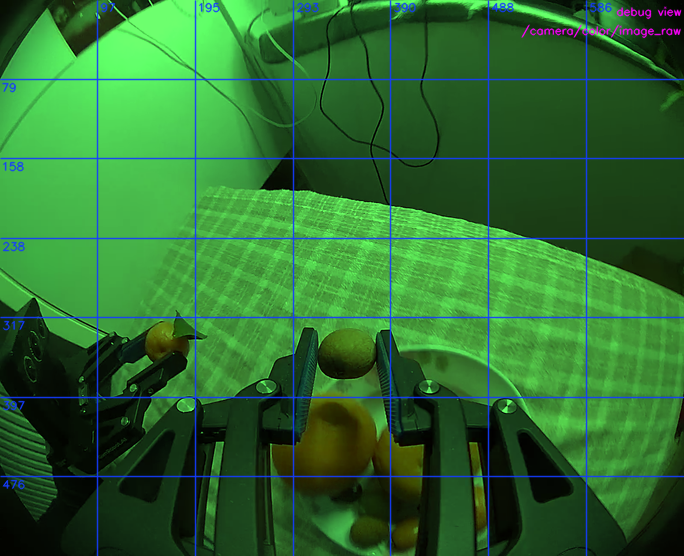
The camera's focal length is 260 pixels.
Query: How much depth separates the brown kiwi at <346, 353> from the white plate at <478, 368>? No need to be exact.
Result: 0.05 m.
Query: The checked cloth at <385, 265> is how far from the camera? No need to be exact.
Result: 0.26 m.
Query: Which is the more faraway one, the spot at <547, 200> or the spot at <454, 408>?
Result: The spot at <547, 200>.
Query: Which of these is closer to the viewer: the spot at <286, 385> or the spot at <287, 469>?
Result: The spot at <286, 385>.
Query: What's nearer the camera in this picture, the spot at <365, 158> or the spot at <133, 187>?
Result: The spot at <133, 187>.
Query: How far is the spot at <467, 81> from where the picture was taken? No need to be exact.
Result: 0.32 m.
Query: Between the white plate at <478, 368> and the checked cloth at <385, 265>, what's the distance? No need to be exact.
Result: 0.13 m.
